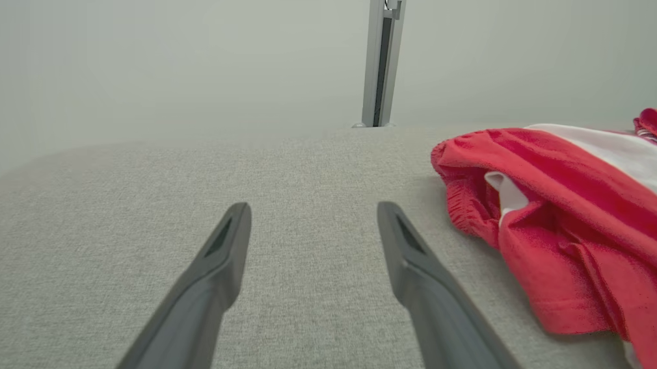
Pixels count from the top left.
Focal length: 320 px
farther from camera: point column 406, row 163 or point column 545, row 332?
Between point column 406, row 163 and point column 545, row 332, the object deeper in the scene is point column 406, row 163.
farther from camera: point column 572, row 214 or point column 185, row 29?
Between point column 572, row 214 and point column 185, row 29, the object deeper in the scene is point column 185, row 29.
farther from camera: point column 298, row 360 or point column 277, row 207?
Between point column 298, row 360 and point column 277, row 207, the object deeper in the scene is point column 277, row 207.
